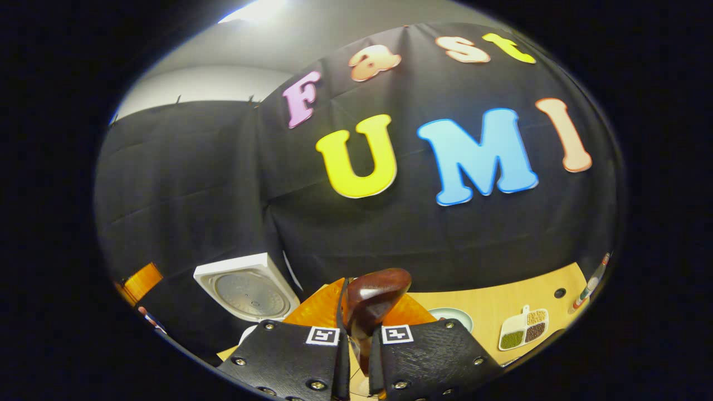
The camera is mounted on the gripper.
Q: Estimate how far from the lens pixel (271, 181) is. In cm, please. Round it.
A: Approximately 85 cm.
Q: Estimate how far from the lens pixel (260, 197) is. In cm, please. Round it.
A: Approximately 86 cm.
Q: Estimate how far from the lens pixel (359, 219) is. In cm, please. Round it.
A: Approximately 65 cm.
